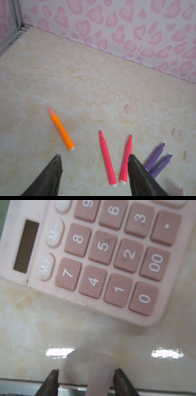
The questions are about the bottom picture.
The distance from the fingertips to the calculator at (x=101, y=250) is 0.08 m.
